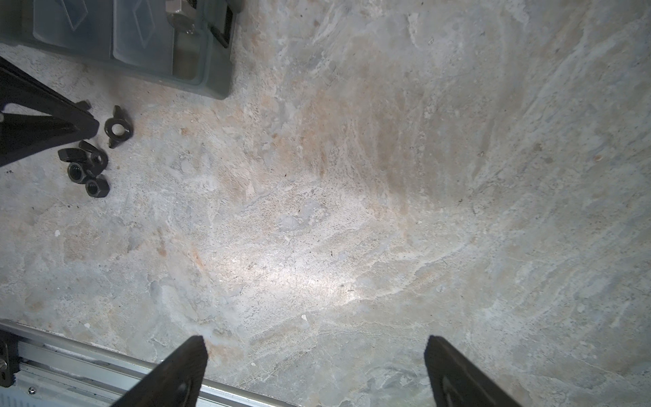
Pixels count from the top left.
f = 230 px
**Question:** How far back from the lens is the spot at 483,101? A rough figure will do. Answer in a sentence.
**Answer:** Seen from the camera, the spot at 483,101 lies at a depth of 7 in.

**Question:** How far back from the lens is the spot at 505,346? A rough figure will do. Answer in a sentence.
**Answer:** Seen from the camera, the spot at 505,346 lies at a depth of 8 in.

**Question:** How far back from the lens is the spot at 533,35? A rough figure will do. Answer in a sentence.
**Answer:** Seen from the camera, the spot at 533,35 lies at a depth of 7 in.

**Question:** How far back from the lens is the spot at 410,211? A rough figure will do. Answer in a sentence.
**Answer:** Seen from the camera, the spot at 410,211 lies at a depth of 8 in.

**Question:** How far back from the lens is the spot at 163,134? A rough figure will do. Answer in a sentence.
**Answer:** Seen from the camera, the spot at 163,134 lies at a depth of 9 in.

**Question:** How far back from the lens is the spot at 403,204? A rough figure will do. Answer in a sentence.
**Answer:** Seen from the camera, the spot at 403,204 lies at a depth of 8 in.

